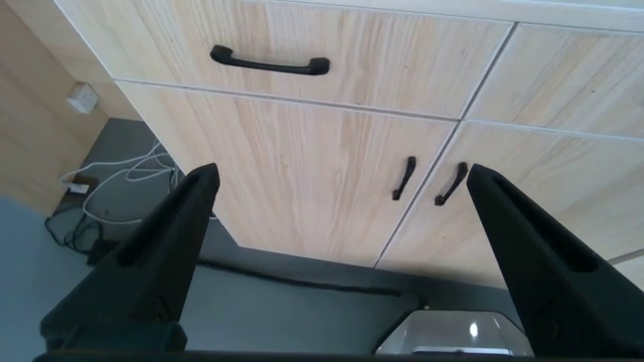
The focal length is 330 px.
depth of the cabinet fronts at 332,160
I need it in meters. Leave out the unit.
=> 0.489
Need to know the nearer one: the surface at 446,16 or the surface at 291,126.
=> surface at 446,16
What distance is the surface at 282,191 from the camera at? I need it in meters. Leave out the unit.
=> 0.614
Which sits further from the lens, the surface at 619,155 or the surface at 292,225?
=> surface at 292,225
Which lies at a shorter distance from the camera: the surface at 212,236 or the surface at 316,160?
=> surface at 316,160
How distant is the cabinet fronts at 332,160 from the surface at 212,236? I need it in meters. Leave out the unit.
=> 0.716
